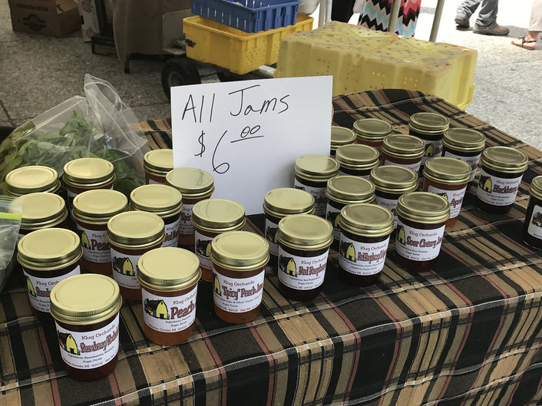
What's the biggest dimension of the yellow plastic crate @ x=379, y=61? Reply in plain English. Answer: Roughly 0.60m at its longest.
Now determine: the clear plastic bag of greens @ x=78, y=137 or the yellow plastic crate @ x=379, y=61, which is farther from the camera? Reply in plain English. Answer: The yellow plastic crate is more distant.
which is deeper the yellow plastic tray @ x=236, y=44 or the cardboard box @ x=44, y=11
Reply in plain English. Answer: That's the cardboard box.
